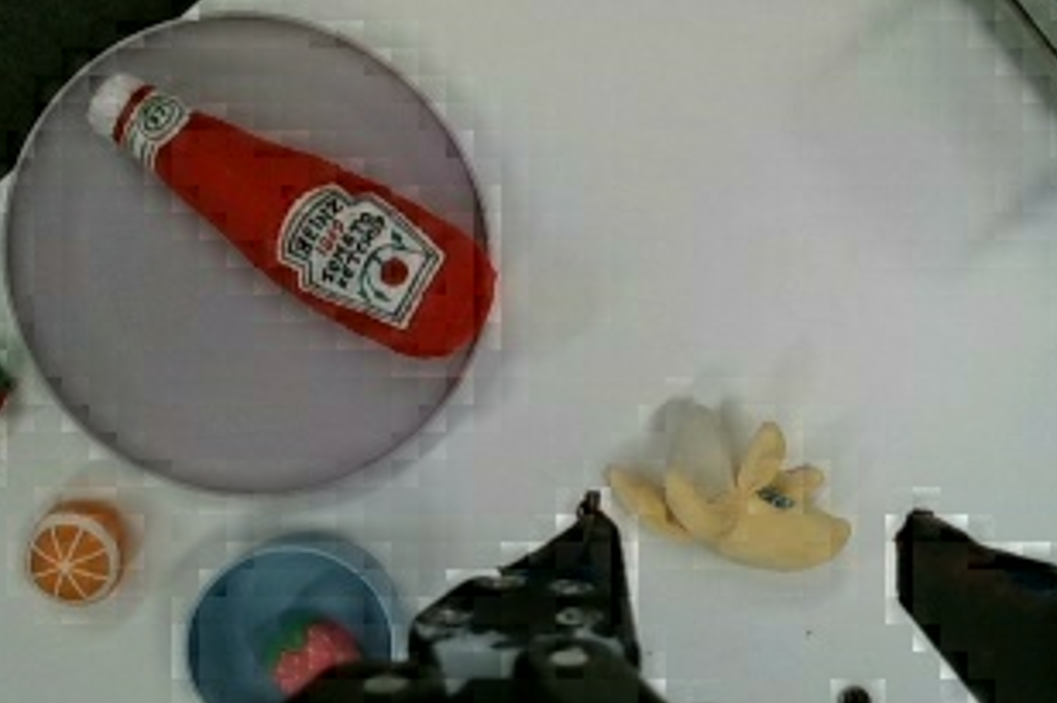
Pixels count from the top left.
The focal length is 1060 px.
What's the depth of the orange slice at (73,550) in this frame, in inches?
about 22 inches

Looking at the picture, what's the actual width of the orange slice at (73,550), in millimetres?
about 49 millimetres

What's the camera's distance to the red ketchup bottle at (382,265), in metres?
about 0.52 metres

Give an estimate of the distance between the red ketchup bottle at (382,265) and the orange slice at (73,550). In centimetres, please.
about 23 centimetres

